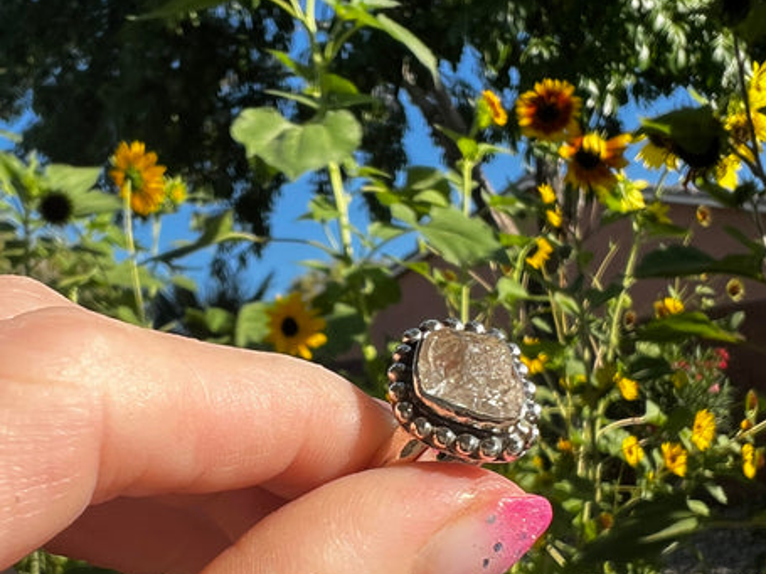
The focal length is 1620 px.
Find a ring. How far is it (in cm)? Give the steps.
Pixel: (462, 394)
Opposite edges: (398, 345), (529, 446)
Size in pixels = √((529 − 398)² + (446 − 345)²) = 165 px
Physical size ≈ 1.8 cm
Distance = focal length × physical size / size in pixels = 1620 × 1.8 / 165 = 17.7 cm
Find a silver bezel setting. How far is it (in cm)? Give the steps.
Pixel: (460, 423)
Opposite edges: (393, 356), (524, 451)
Size in pixels = √((524 − 393)² + (451 − 356)²) = 162 px
Physical size ≈ 1.8 cm
Distance = focal length × physical size / size in pixels = 1620 × 1.8 / 162 = 18.0 cm
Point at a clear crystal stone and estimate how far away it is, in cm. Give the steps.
Pixel: (468, 376)
Opposite edges: (418, 349), (524, 408)
Size in pixels = √((524 − 418)² + (408 − 349)²) = 121 px
Physical size ≈ 1.3 cm
Distance = focal length × physical size / size in pixels = 1620 × 1.3 / 121 = 17.4 cm
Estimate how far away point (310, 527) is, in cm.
17.1
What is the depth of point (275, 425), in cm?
18.6
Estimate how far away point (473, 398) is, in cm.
17.3
